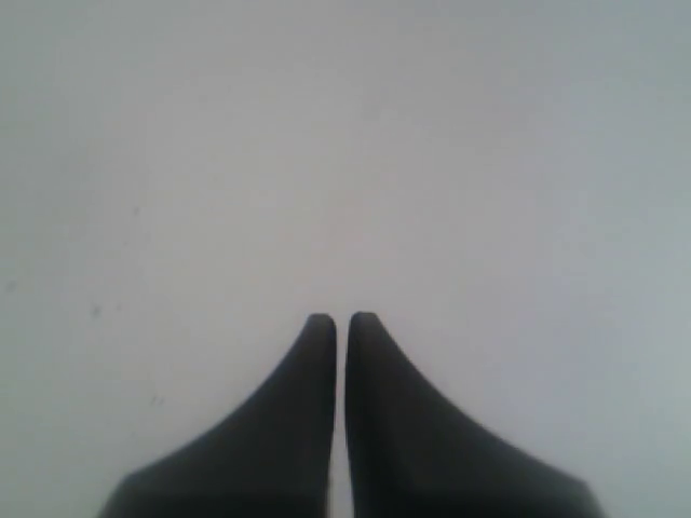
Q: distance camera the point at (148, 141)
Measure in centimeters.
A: about 27 cm
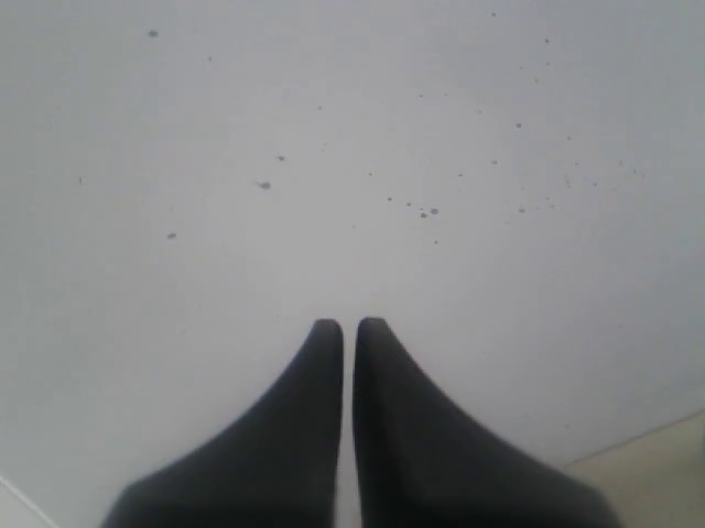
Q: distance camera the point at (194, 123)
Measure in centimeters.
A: about 41 cm
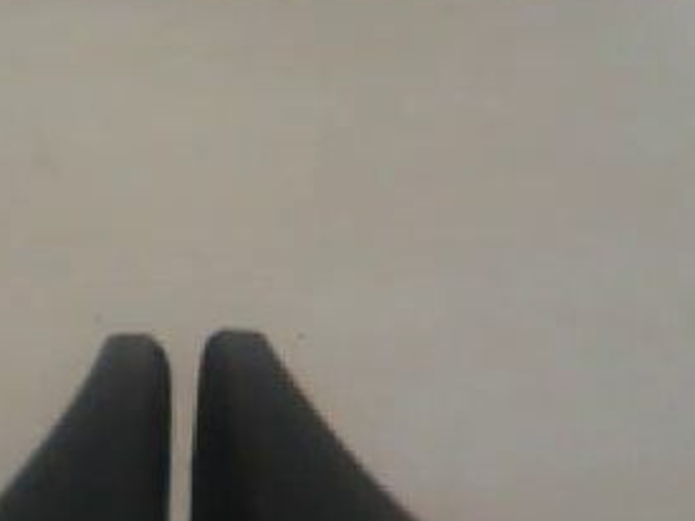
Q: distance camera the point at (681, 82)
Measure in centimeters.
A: about 53 cm
